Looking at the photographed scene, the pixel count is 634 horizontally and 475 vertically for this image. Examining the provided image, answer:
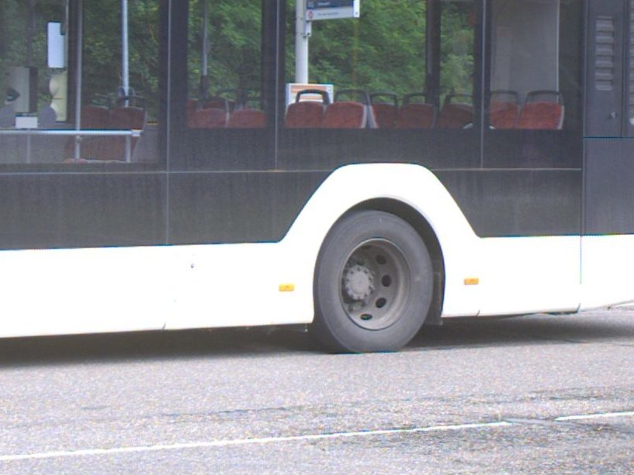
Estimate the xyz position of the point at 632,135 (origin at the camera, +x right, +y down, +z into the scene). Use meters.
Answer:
(2.15, -0.70, 18.26)

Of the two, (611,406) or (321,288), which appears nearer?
(611,406)

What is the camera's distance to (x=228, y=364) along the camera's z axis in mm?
16549

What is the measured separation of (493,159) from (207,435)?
16.6 ft

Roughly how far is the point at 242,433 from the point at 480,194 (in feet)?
16.3

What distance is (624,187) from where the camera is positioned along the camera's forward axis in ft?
59.7

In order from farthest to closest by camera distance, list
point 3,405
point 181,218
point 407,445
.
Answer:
point 181,218 > point 3,405 > point 407,445

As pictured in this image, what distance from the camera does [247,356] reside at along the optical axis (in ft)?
56.5

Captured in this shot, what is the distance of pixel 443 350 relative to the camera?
1793 centimetres

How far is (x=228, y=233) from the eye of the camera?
645 inches

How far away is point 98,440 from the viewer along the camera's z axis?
1266 cm

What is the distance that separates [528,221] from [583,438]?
475 centimetres

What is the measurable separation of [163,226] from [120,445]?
3.68m

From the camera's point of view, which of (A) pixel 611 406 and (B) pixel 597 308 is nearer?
(A) pixel 611 406

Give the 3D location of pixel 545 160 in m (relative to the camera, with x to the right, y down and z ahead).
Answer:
(1.52, -0.52, 17.83)

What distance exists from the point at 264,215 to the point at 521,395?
2.41m

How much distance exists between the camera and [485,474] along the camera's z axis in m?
11.6

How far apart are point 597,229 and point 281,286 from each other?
8.36 ft

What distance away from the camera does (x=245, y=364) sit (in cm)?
1651

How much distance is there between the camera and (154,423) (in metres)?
13.4

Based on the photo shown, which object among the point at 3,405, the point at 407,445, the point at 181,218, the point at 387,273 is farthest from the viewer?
the point at 387,273

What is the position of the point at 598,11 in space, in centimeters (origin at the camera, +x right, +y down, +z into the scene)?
(191, -153, 1813)

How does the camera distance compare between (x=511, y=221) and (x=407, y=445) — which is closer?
(x=407, y=445)
